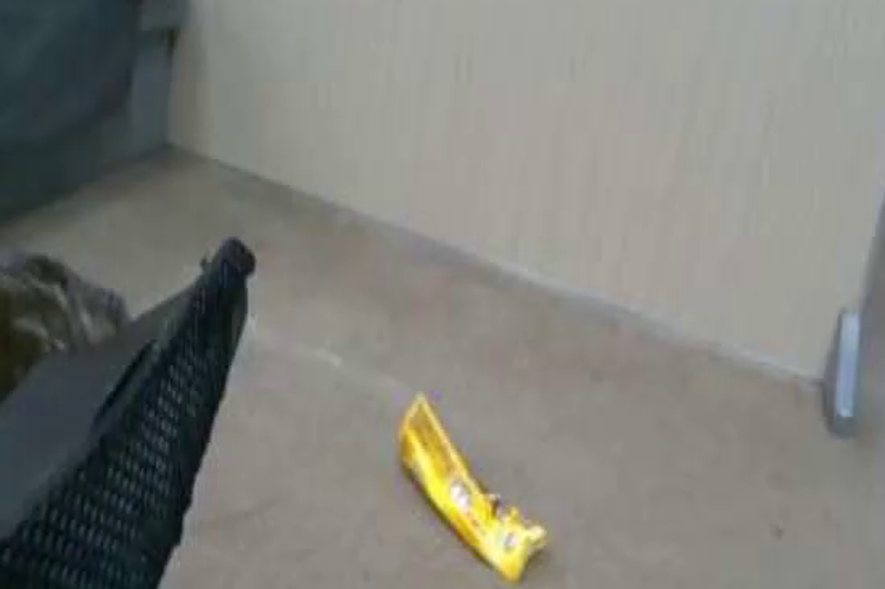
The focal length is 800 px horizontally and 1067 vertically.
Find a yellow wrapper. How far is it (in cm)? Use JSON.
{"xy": [469, 512], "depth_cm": 78.6}
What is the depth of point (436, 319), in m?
1.16
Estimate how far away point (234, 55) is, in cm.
137.1
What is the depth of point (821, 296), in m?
1.27
